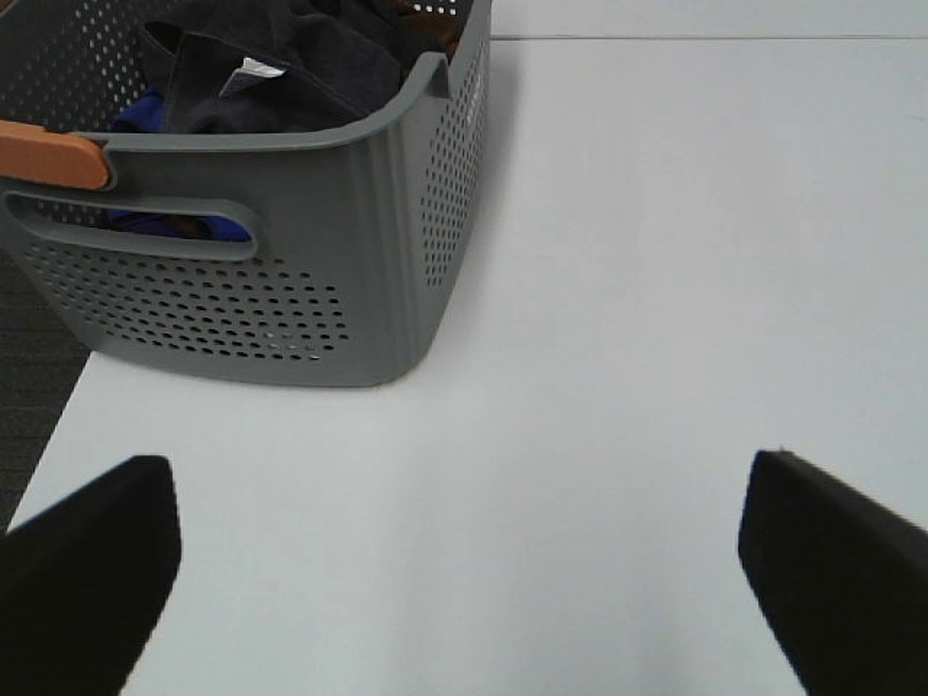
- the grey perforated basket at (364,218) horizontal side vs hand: left
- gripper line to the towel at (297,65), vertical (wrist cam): up: 58 mm
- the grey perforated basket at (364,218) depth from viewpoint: 328 mm
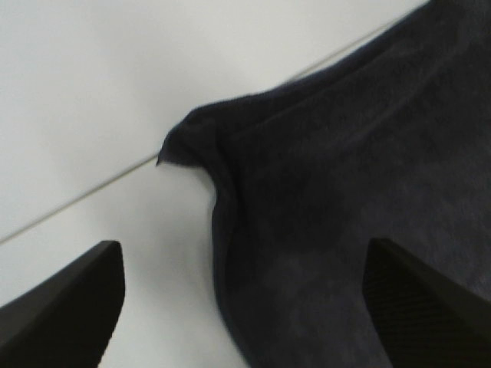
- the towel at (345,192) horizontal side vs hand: right
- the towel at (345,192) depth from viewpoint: 267 mm
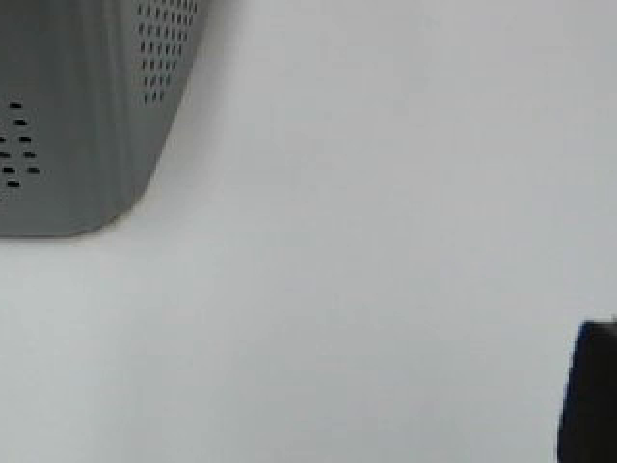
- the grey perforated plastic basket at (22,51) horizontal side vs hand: left
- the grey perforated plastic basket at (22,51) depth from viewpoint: 338 mm
